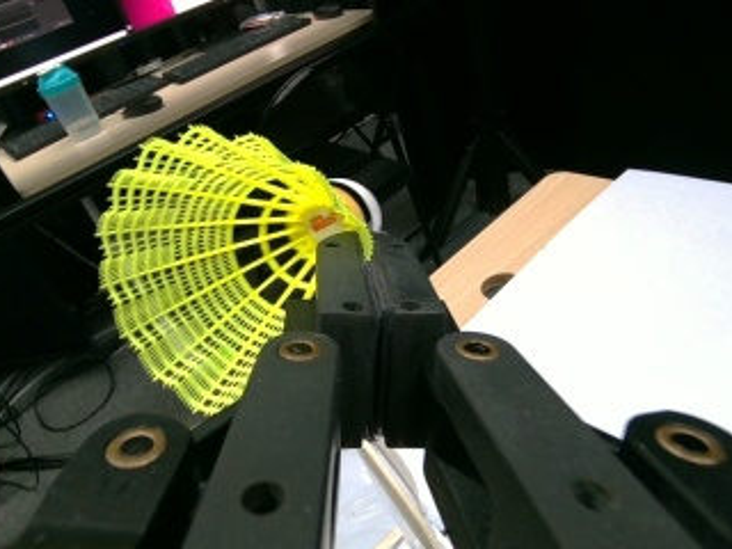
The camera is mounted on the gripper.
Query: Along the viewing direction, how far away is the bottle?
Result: 105.3cm
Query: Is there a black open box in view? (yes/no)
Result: No
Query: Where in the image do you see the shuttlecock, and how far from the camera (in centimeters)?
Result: x=220, y=259, 15.9cm
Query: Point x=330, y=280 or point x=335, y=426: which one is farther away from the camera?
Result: Point x=330, y=280
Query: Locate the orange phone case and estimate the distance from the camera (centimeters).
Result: This image doesn't seem to have an orange phone case in it.
